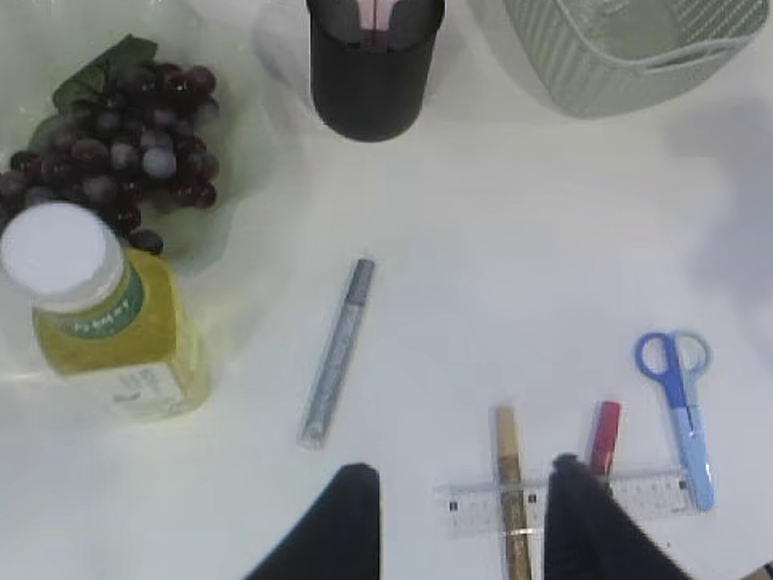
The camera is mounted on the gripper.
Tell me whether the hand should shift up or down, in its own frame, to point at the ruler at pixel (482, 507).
Down
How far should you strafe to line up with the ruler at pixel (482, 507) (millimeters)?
15 mm right
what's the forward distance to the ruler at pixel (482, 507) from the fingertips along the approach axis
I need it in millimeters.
Approximately 311 mm
